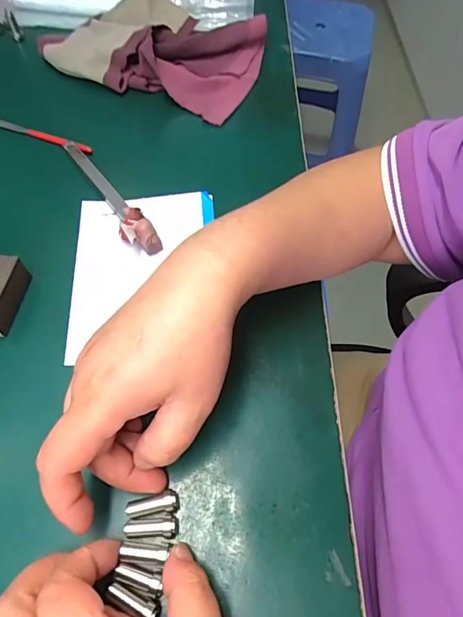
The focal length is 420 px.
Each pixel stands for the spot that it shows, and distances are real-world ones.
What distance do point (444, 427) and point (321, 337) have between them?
0.097 meters

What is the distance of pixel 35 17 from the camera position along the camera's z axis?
0.488 metres

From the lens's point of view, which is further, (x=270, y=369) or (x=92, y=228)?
(x=92, y=228)

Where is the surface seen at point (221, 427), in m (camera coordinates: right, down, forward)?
(-0.006, 0.072, 0.254)

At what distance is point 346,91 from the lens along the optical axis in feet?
4.041

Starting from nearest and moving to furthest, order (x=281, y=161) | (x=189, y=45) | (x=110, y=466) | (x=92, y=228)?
(x=110, y=466)
(x=92, y=228)
(x=281, y=161)
(x=189, y=45)

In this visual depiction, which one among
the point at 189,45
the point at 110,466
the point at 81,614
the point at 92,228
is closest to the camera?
the point at 81,614

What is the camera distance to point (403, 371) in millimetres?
245

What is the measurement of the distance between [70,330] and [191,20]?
0.383 m

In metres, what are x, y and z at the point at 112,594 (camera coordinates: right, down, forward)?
(-0.059, 0.141, 0.208)

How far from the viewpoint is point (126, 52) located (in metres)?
0.409

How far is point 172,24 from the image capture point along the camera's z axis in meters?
0.484

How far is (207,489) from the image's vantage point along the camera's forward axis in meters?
0.239

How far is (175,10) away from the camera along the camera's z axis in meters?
0.468

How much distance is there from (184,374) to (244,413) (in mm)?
78

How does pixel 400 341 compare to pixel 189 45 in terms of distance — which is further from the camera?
pixel 189 45

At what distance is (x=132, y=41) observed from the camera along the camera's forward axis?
1.344 feet

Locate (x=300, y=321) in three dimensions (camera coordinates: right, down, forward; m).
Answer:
(0.047, 0.009, 0.290)

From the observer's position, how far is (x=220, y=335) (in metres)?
0.204

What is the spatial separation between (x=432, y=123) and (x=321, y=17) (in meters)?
1.100

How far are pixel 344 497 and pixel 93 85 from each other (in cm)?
42.1

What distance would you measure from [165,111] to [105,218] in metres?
0.141
